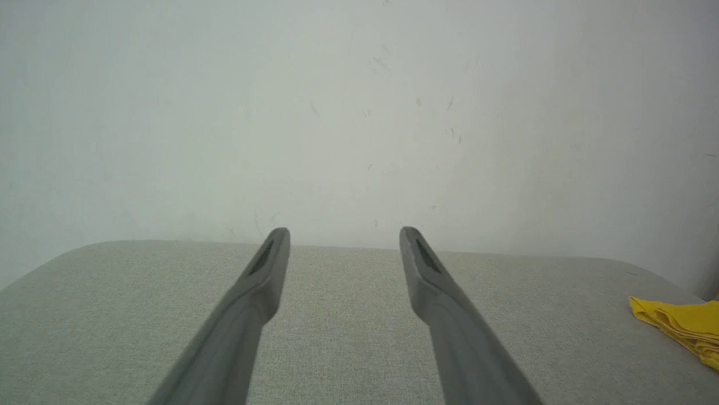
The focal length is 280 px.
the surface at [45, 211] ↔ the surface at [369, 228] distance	72.5 cm
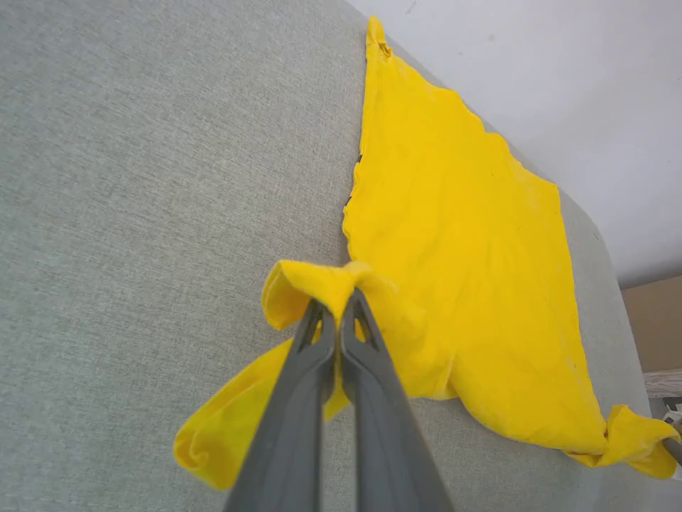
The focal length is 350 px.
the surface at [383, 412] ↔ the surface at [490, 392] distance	22.6 cm
